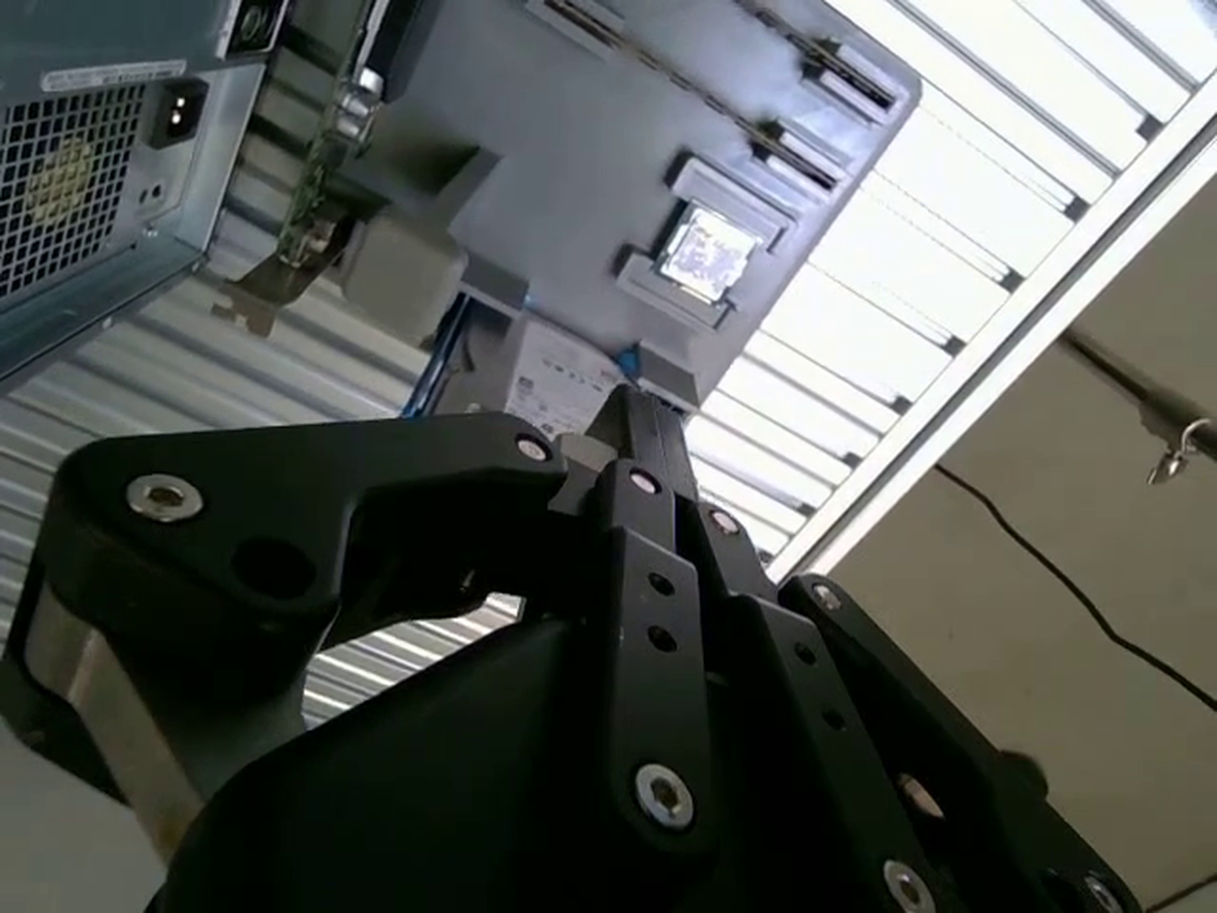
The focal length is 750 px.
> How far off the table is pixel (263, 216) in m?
0.000 meters
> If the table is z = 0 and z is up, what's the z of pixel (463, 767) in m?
0.310 meters
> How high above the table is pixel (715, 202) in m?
0.015 meters
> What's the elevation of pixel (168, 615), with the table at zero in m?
0.303 meters
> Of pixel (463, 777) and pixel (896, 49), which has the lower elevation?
pixel (896, 49)
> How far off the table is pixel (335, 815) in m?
0.318 meters
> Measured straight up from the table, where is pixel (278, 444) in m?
0.278 meters
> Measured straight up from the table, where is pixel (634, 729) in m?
0.307 meters
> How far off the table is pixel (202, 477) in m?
0.289 meters
